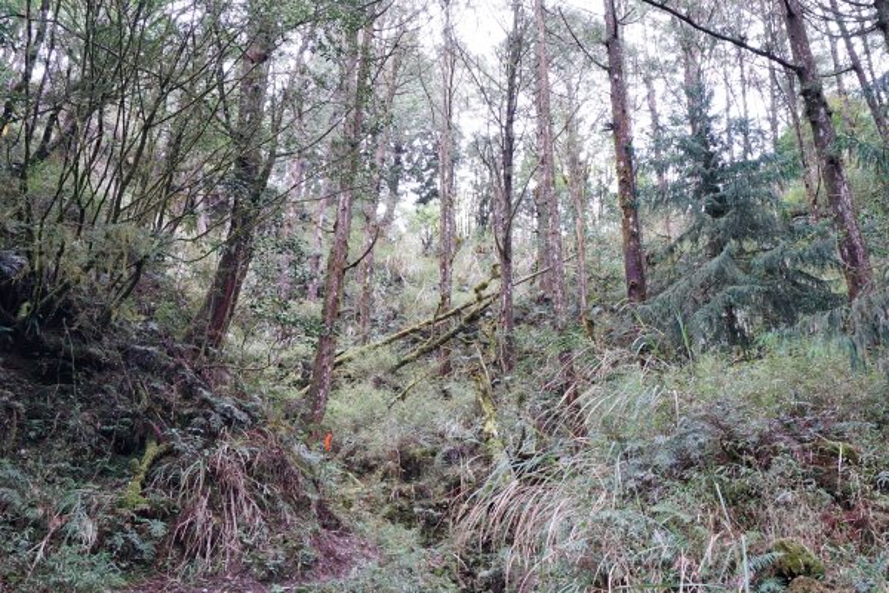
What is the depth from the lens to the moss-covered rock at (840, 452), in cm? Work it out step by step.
Edge pixels: (816, 443), (859, 457)
Physical size across the view ~ 31.4 cm
Apparent size = sqrt((859 - 816)**2 + (457 - 443)**2) = 45 px
Focal length ~ 620 px
Distance = focal length * physical size / apparent size = 620 * 31.4 / 45 = 432.6 cm
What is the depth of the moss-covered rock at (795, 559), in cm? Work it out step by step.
Edge pixels: (774, 566), (823, 566)
Physical size across the view ~ 26.8 cm
Apparent size = 823 - 774 = 49 px
Distance = focal length * physical size / apparent size = 620 * 26.8 / 49 = 339.1 cm
